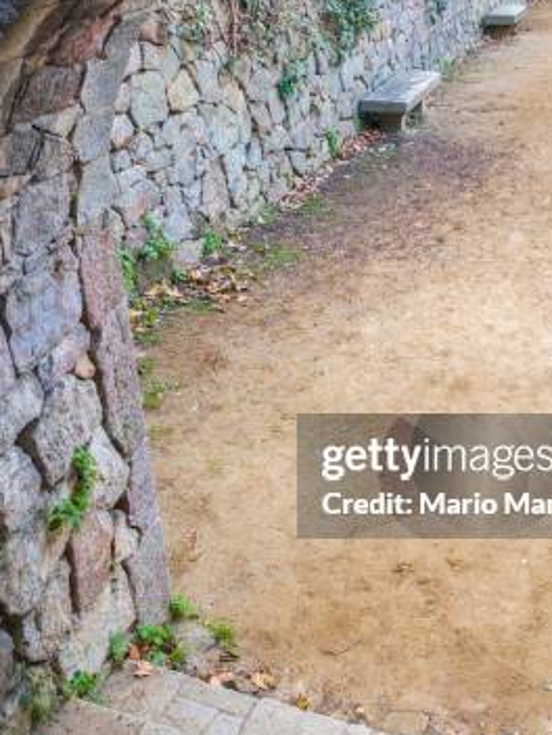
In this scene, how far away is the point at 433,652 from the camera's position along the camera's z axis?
359 cm

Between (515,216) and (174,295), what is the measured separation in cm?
292

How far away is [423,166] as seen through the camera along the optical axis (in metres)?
8.32

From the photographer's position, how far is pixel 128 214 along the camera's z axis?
5.80 metres

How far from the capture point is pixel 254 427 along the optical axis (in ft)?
16.3

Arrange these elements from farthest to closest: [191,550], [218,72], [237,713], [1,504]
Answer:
[218,72], [191,550], [237,713], [1,504]

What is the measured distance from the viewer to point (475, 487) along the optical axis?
443 centimetres

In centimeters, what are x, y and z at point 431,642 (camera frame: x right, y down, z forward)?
(61, 106, 363)

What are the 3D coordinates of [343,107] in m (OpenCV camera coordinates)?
(0.67, -2.59, 8.73)

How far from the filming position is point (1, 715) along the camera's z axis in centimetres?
279

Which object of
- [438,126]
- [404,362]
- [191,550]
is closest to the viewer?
[191,550]

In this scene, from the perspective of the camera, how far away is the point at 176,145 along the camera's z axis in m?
6.21

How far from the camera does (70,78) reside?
7.99 feet

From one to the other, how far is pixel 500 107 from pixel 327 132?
277 cm

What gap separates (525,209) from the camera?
726 cm

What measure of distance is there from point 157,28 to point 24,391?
3.94 meters

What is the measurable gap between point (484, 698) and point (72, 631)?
149cm

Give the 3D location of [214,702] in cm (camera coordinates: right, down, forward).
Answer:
(-20, 111, 320)

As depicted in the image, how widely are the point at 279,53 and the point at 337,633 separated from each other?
526 centimetres

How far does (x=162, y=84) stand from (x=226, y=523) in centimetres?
314

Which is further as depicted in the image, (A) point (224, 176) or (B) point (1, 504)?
(A) point (224, 176)

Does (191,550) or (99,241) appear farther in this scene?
(191,550)

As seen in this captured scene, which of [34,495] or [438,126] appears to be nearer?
[34,495]
